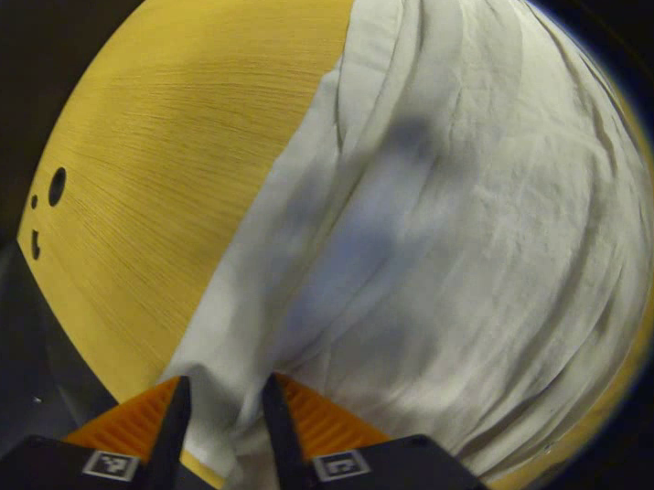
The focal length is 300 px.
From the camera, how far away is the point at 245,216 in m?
0.15

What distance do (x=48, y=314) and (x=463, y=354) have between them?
58.9cm

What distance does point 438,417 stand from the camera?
0.11 metres

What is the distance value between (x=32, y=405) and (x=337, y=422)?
54.8 cm

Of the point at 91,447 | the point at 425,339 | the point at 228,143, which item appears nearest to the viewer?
the point at 91,447

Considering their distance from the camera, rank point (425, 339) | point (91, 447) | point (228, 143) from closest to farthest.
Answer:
point (91, 447)
point (425, 339)
point (228, 143)

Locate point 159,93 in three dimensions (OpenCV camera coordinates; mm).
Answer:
(-136, -161, 200)

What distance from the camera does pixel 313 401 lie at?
109 mm

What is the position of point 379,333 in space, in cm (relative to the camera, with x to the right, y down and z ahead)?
(2.5, 4.4, 12.6)

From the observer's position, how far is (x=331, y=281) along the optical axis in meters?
0.13

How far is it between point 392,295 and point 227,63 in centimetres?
21.5

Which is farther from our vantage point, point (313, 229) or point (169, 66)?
point (169, 66)

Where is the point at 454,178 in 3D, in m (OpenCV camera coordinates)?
(0.060, -0.033, 0.123)

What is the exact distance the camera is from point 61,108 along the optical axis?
0.28 meters

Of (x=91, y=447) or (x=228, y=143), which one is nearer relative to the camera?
(x=91, y=447)

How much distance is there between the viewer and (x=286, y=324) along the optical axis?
133mm

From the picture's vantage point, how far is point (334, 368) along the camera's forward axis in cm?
12.9

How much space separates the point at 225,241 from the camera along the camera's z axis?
15.8 cm

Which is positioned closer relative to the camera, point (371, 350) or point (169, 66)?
point (371, 350)

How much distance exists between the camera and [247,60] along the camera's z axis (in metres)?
0.17

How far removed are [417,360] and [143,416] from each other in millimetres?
118

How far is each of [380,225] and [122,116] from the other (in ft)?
0.90

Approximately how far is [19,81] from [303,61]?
40.9cm
